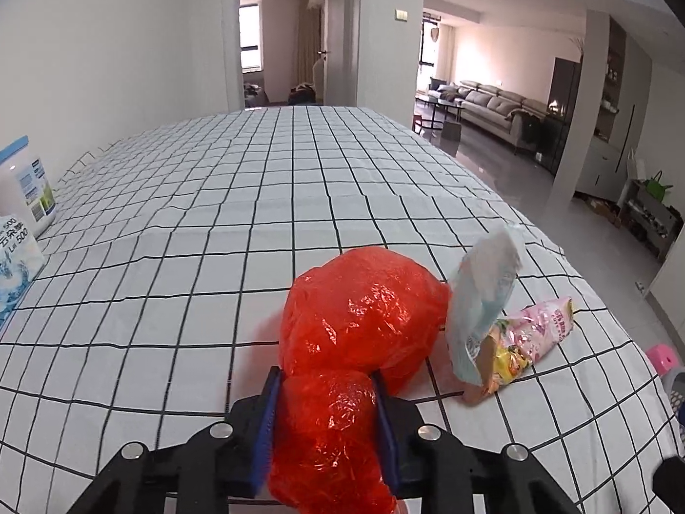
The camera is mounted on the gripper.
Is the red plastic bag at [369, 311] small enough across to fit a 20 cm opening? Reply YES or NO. YES
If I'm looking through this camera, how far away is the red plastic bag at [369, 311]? Around 11.2 cm.
